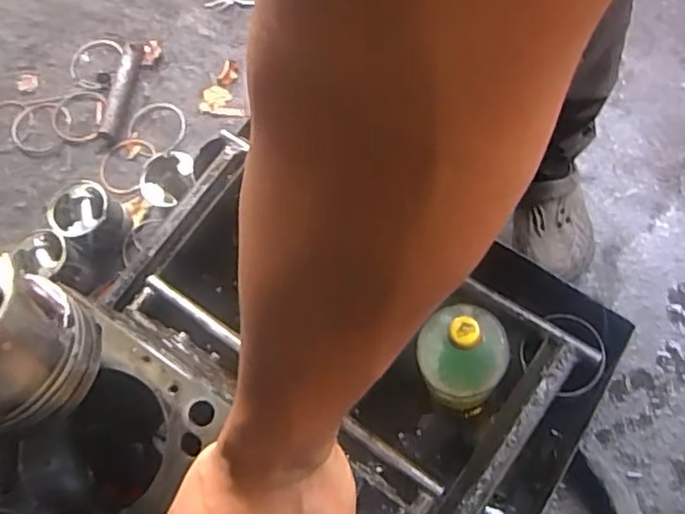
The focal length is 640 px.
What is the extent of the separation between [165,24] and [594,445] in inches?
39.50

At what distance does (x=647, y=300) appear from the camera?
2.932 ft

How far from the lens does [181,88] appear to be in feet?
3.734

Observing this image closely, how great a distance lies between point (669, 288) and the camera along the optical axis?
0.897m

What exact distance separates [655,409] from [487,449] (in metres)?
0.300

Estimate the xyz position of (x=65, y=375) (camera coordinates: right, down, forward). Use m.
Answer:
(-0.151, 0.067, 0.365)

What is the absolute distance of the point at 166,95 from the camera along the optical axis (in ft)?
3.738

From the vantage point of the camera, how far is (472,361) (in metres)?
0.689

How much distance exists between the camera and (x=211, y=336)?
2.511 ft

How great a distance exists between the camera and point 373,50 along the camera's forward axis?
13.5cm

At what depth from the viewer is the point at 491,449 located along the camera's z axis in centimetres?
70.4

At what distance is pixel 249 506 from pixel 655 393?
0.708m

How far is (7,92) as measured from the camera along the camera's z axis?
1200 mm

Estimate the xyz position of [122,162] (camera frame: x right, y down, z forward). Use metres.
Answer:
(-0.358, -0.152, 1.107)

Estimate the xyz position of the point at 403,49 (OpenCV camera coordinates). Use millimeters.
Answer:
(13, -41, 129)
